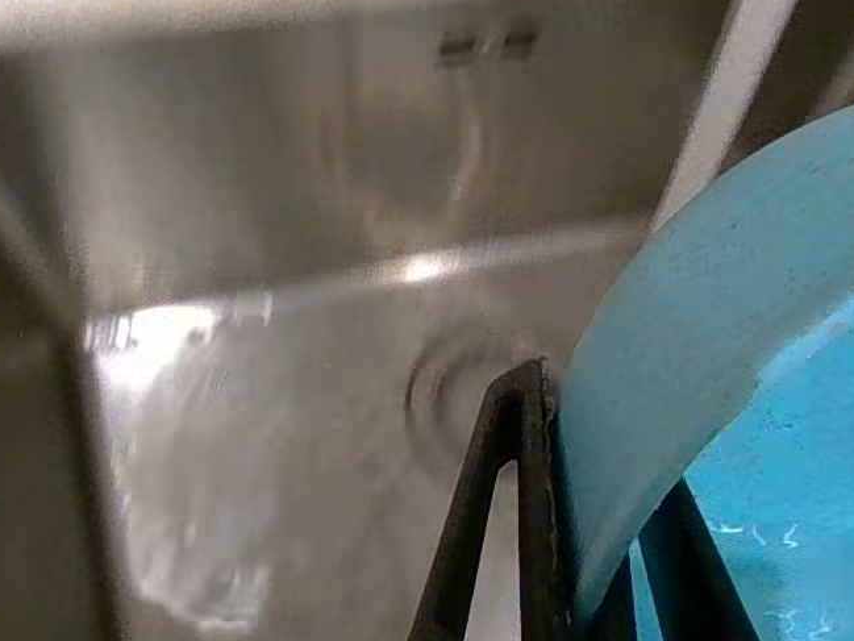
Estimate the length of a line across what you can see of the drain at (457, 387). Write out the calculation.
True size ≈ 9.5 cm
Edge pixels: (411, 448), (503, 328)
Size in pixels = √((503 - 411)² + (448 - 328)²) = 151 px
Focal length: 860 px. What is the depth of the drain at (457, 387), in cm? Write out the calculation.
Distance = focal length × true size / size in pixels = 860 × 9.5 / 151 = 54.1 cm
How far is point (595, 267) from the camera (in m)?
0.553
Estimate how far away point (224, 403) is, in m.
0.485
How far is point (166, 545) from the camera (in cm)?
45.8
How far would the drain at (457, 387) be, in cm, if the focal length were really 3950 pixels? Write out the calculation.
Distance = focal length × true size / size in pixels = 3950 × 9.5 / 151 = 248.5 cm
